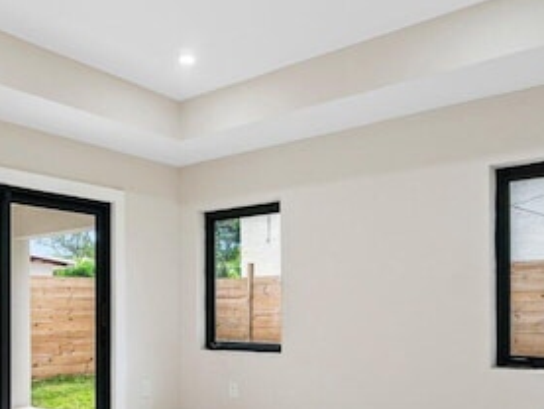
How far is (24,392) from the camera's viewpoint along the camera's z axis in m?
4.87

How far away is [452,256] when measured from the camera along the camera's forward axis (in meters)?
3.83

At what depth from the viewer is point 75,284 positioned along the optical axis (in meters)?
4.80

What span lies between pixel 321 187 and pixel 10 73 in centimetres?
224

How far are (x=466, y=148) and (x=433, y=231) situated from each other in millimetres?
543

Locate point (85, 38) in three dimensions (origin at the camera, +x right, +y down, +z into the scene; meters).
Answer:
(-1.12, -0.97, 3.59)

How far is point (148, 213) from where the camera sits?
501 cm

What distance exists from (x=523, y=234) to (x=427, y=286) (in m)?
0.64

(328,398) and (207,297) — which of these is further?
(207,297)

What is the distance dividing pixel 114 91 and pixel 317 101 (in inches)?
54.6

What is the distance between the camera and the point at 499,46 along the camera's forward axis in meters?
3.30

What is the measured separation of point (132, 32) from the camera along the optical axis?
3.55 metres

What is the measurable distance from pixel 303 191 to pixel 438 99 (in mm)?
1183

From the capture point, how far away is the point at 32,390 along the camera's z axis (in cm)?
493

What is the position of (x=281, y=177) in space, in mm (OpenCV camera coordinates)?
(61, -187, 4713)

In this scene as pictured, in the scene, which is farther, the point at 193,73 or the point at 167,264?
the point at 167,264

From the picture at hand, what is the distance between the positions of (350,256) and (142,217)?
1.82m

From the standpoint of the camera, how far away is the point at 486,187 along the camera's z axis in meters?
3.79

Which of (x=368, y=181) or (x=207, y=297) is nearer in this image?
(x=368, y=181)

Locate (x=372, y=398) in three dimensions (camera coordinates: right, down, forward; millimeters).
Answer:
(684, 1340, 3978)

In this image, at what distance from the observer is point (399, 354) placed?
154 inches
